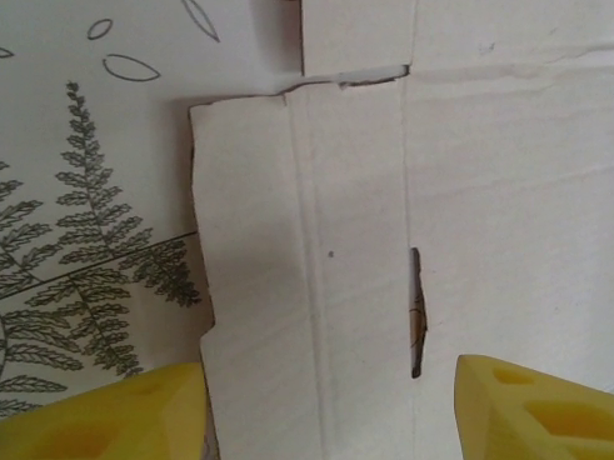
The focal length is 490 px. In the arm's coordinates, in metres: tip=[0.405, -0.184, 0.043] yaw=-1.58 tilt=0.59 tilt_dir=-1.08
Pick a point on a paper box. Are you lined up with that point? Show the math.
Paper box: pixel (327, 315)
Spot straight below the gripper: (272, 332)
Offset right in the image: about 0.015 m
Offset up in the image: about 0.001 m
Image right, in the arm's axes = (cos(yaw), sin(yaw)) = (cos(-1.58), sin(-1.58)) = (-0.009, -1.000)
Image up, in the arm's axes = (-sin(yaw), cos(yaw)) = (1.000, -0.009)
Move = offset right * image right + offset up * image up = 0.015 * (-0.009, -1.000) + 0.001 * (1.000, -0.009) = (0.001, -0.015) m
New position = tip + move = (0.405, -0.184) + (0.001, -0.015) = (0.406, -0.199) m
Length of the move = sqrt(0.001^2 + (-0.015)^2) = 0.015 m
Lined up (within 0.02 m)? 0.015 < 0.02, so yes
